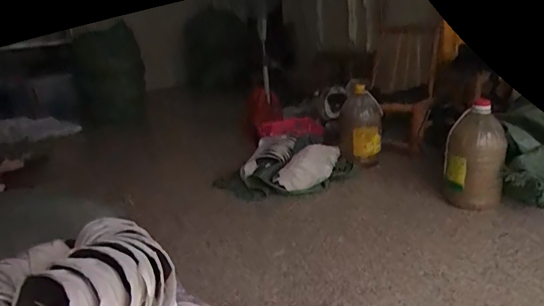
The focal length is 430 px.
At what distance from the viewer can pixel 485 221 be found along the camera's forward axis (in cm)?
149.2

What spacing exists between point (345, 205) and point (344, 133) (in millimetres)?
459

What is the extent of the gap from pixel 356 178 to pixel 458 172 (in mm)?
410

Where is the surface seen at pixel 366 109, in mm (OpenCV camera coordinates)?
(408, -187, 1874)

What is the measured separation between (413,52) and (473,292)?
1.489 meters

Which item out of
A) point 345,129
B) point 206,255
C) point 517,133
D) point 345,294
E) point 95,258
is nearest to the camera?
point 95,258

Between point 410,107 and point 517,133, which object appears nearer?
point 517,133

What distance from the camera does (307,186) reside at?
171.7 centimetres

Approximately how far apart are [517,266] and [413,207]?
1.323ft

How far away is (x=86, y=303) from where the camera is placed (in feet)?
1.519

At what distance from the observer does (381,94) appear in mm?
2372

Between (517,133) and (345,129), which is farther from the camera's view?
(345,129)

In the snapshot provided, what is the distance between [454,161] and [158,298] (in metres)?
1.294

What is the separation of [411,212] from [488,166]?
31.9 centimetres

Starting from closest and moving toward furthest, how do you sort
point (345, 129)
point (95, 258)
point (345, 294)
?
point (95, 258) → point (345, 294) → point (345, 129)

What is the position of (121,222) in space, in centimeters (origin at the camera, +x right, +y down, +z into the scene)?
(-24.4, 11.3, 70.2)

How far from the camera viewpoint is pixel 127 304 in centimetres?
49.8

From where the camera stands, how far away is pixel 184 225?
1284mm

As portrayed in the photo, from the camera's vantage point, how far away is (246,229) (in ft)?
4.452

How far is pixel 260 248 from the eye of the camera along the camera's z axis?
1329 mm

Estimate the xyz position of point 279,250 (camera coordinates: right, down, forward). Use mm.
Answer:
(22, 296, 1319)

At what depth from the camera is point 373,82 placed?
2384 mm

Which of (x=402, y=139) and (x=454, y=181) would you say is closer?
(x=454, y=181)
